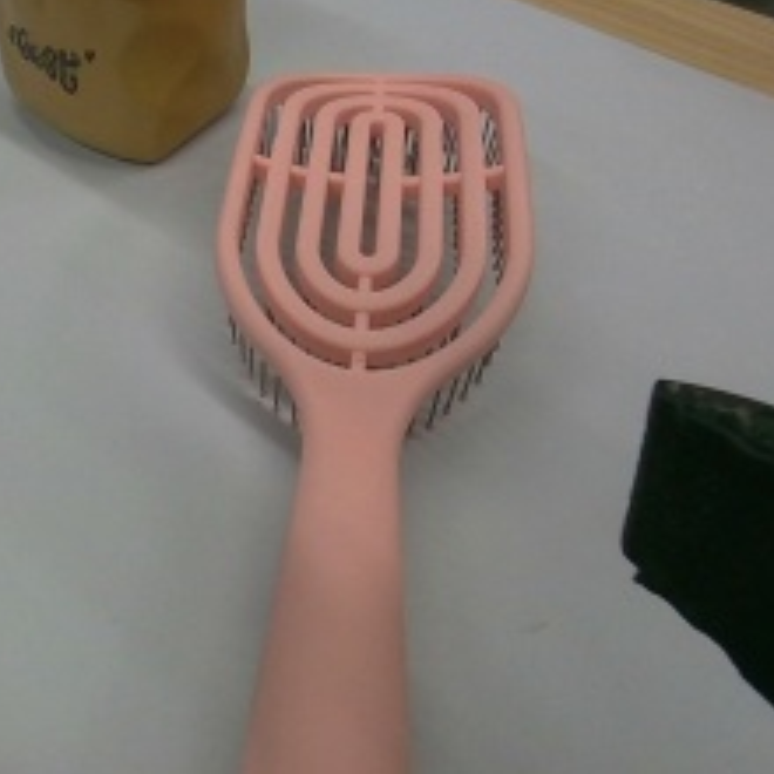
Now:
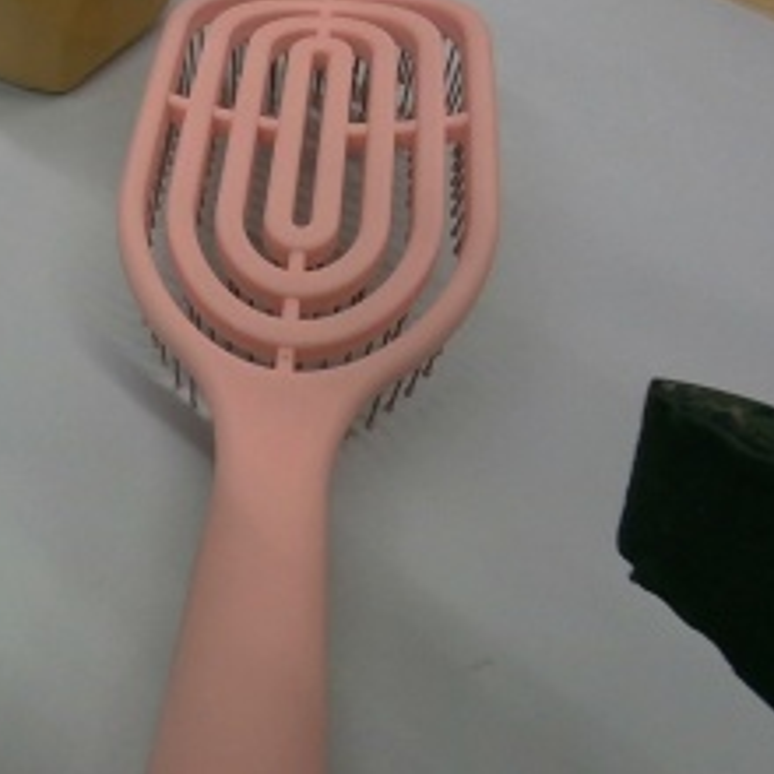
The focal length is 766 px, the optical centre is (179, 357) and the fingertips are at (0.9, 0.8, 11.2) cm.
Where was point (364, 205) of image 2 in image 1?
[419, 240]
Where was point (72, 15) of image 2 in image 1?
[167, 98]
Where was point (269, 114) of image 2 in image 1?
[337, 170]
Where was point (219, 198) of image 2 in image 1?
[298, 235]
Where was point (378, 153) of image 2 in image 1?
[429, 199]
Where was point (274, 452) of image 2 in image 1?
[352, 434]
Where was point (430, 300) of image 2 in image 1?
[478, 314]
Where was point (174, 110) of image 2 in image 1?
[258, 167]
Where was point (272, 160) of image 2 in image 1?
[341, 205]
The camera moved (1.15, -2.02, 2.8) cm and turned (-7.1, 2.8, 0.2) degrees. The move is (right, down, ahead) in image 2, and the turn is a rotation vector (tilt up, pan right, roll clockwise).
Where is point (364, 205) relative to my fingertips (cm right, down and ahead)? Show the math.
Same point in image 1: (419, 240)
Lens distortion: small
Without the rotation = (419, 240) rotated by (7.1, -2.8, -0.2) degrees = (384, 142)
Parallax in y = 142 − 205 = -63 px
Pixels from centre = 142 − 357 = -215 px
Depth = (focal length × move down − pixels from centre × move ahead) ÷ parallax = (766 × (-2.02) − (-215) × 2.8) ÷ (-63) = (-1547.32 − (-602)) ÷ (-63) = -945.32 ÷ (-63) = 15.0 cm
Right of the camera = (x − centre x) × depth ÷ focal length = (364 − 179) × 15.0 ÷ 766 = 3.6 cm
Down from the camera = (y − centre y) × depth ÷ focal length = (205 − 357) × 15.0 ÷ 766 = -3.0 cm
From the fingertips = (right, down, depth) − fingertips = (3.6, -3.0, 15.0) − (0.9, 0.8, 11.2) = (2.7, -3.8, 3.8) cm
If I closed now, would that point be between the fingertips? no
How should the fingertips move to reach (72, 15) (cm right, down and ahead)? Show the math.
Same point in image 1: (167, 98)
Lens distortion: small
Without the rotation = (167, 98) rotated by (7.1, -2.8, -0.2) degrees = (127, -14)
Parallax in x = 127 − 72 = 55 px
Pixels from centre = 127 − 179 = -52 px
Depth = (focal length × move right − pixels from centre × move ahead) ÷ parallax = (766 × 1.15 − (-52) × 2.8) ÷ 55 = (880.9 − (-145.6)) ÷ 55 = 1026.5 ÷ 55 = 18.7 cm
Right of the camera = (x − centre x) × depth ÷ focal length = (72 − 179) × 18.7 ÷ 766 = -2.6 cm
Down from the camera = (y − centre y) × depth ÷ focal length = (15 − 357) × 18.7 ÷ 766 = -8.3 cm
From the fingertips = (right, down, depth) − fingertips = (-2.6, -8.3, 18.7) − (0.9, 0.8, 11.2) = (-3.5, -9.1, 7.5) cm
If I closed now, would that point be between the fingertips? no
